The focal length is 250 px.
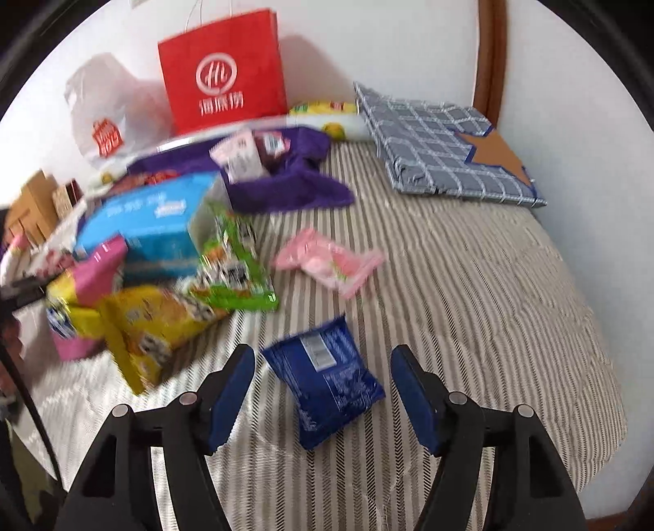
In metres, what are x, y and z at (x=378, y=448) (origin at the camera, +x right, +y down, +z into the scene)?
(0.030, 0.089, 0.112)

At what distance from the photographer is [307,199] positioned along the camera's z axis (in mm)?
243

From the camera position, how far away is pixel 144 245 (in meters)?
0.158

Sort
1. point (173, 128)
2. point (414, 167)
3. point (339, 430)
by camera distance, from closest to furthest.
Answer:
1. point (339, 430)
2. point (414, 167)
3. point (173, 128)

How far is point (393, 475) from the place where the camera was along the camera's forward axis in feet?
0.332

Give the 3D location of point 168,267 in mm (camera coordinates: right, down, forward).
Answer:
(-127, -14, 180)

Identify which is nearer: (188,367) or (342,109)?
(188,367)

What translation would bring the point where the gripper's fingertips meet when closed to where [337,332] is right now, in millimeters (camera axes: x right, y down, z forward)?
(8, -7, 19)

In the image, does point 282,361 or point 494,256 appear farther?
point 494,256

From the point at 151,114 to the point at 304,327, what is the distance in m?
0.558

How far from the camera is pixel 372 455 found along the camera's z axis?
11.0cm

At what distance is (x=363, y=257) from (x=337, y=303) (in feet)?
0.123

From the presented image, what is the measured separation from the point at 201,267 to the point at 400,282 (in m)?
0.147

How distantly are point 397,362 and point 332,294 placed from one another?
0.284 ft

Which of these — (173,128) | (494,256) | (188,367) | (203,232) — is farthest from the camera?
(173,128)

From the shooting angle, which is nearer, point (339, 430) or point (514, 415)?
point (514, 415)

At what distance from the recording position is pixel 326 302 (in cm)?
17.6

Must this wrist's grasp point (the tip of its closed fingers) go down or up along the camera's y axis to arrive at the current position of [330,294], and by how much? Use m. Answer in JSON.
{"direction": "up", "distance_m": 0.029}

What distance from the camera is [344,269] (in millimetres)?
166

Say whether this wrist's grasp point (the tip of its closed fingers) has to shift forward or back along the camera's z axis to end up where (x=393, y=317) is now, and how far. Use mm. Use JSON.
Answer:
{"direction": "forward", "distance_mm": 37}

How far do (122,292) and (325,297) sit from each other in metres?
0.135

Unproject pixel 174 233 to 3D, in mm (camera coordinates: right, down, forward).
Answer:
(-103, -36, 152)

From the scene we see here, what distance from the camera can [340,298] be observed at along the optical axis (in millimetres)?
178

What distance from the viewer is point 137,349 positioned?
0.111 m

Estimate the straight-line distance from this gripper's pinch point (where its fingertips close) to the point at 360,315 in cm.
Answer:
4.8

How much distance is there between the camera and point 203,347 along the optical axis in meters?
0.152

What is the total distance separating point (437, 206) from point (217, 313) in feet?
0.808
